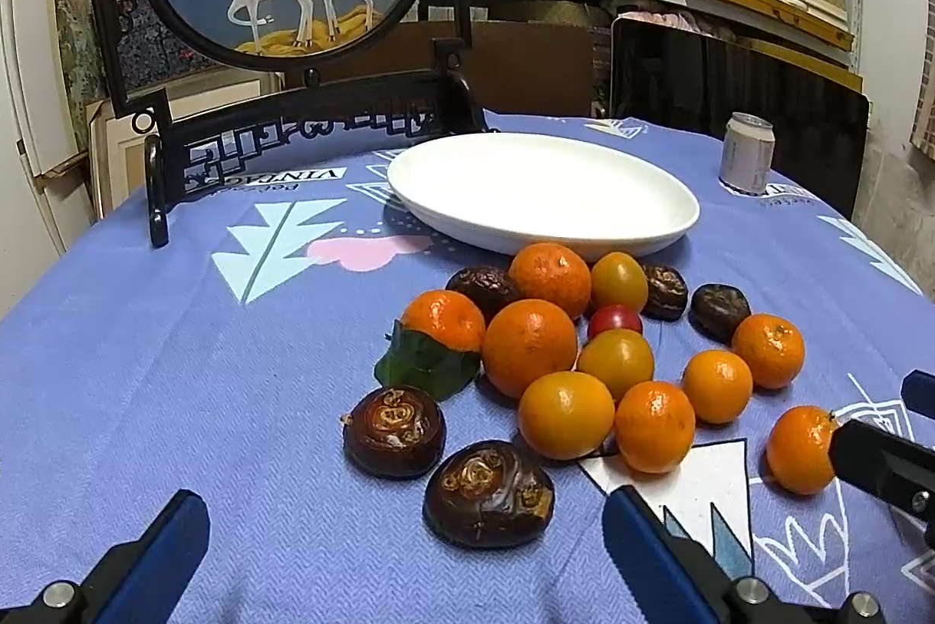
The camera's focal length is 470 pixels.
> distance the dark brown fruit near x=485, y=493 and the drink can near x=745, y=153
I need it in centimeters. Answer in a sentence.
Measured in 3D, the distance from the dark brown fruit near x=485, y=493 to the drink can near x=745, y=153 is 52 centimeters.
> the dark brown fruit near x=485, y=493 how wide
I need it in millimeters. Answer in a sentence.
The dark brown fruit near x=485, y=493 is approximately 46 millimeters in width.
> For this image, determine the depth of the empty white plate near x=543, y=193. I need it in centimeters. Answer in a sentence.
The camera sees the empty white plate near x=543, y=193 at a depth of 39 centimeters.
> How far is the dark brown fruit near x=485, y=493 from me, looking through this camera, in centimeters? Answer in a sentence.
The distance from the camera to the dark brown fruit near x=485, y=493 is 16 centimeters.
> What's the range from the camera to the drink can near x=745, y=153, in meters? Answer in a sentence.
The drink can near x=745, y=153 is at a depth of 0.40 meters.
